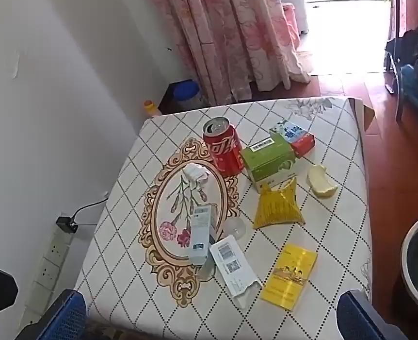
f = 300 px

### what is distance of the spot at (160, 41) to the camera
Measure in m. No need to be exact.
1.54

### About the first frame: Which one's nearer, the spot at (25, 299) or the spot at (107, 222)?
spot at (107, 222)

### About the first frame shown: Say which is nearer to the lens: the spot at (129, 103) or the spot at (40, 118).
spot at (40, 118)

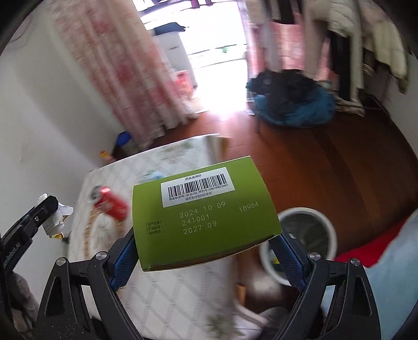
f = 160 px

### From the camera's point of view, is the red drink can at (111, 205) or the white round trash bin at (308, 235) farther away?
white round trash bin

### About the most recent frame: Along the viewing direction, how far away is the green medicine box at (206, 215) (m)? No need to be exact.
0.09

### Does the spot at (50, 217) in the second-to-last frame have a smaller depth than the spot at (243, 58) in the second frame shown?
Yes

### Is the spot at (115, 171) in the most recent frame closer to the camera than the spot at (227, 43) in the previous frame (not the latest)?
Yes

